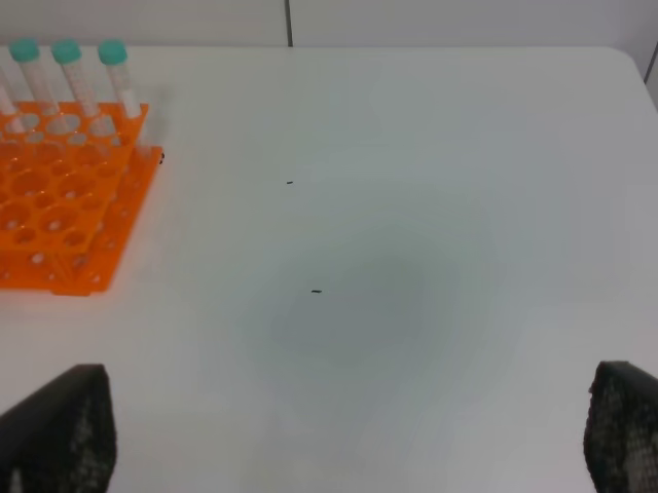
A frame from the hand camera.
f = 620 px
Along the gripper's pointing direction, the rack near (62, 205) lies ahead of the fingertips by thirty-four centimetres.
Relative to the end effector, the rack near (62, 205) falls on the left.
